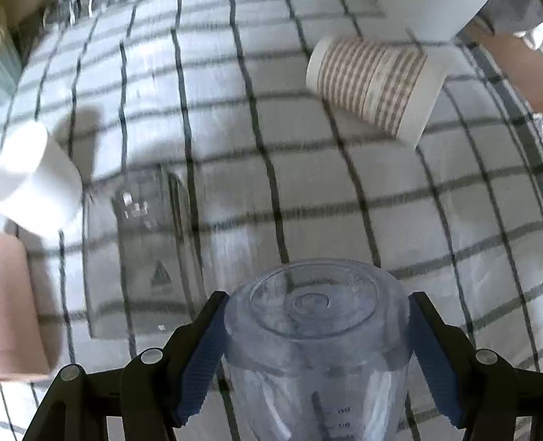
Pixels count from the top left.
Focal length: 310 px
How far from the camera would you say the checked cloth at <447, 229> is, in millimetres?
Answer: ~198 millimetres.
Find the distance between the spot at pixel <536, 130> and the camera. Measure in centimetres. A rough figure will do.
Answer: ~21 centimetres.
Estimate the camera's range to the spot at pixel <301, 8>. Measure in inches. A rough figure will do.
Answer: ~11 inches.
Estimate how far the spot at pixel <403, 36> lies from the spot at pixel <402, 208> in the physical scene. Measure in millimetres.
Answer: ~201 millimetres.
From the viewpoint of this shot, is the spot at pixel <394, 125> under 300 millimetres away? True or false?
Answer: True.
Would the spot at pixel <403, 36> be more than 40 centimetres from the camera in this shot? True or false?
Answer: False.
